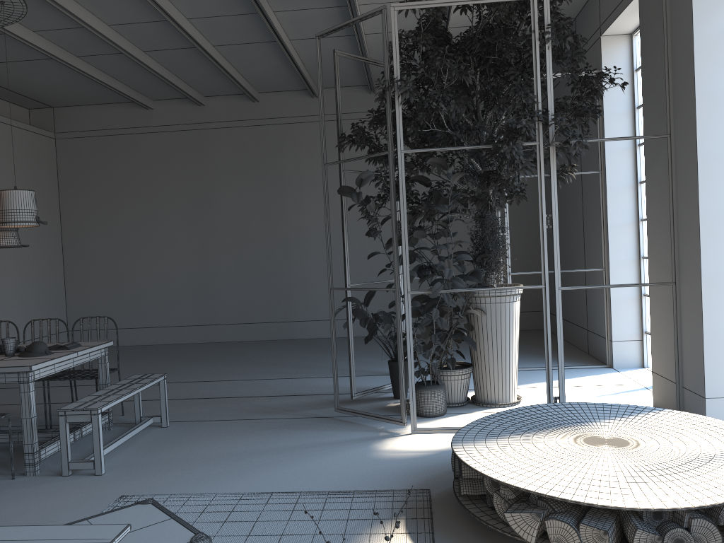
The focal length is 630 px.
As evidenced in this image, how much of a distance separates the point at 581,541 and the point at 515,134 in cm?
309

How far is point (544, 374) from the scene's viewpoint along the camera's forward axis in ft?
23.1

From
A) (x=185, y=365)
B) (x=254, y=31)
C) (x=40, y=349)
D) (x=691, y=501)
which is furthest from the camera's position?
(x=185, y=365)

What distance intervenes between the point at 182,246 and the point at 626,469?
934 centimetres

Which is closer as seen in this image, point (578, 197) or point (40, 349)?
point (40, 349)

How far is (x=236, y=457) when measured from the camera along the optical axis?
465 cm

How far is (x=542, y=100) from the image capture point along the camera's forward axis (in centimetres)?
1014

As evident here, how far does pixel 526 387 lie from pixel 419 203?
7.27ft

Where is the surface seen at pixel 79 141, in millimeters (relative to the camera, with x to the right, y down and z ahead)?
(-5041, -2328, 11190)

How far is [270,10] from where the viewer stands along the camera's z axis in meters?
7.15

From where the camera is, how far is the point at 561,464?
3.13 metres

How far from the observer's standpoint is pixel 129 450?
4.98 metres

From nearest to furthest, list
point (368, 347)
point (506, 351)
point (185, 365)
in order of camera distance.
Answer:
1. point (506, 351)
2. point (185, 365)
3. point (368, 347)

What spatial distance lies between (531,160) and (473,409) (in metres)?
2.28

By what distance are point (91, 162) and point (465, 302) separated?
8403mm

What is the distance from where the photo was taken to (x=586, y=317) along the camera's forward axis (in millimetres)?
8175

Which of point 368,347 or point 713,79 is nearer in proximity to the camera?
point 713,79

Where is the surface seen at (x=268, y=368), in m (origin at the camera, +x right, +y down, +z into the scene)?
(-1.24, 1.28, 8.32)

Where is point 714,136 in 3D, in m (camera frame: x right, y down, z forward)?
(2.48, -0.95, 4.40)

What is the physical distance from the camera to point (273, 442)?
4.97m

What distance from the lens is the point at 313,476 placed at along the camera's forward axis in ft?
13.7

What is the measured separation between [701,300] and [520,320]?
6293mm

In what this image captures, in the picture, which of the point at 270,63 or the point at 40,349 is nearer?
the point at 40,349
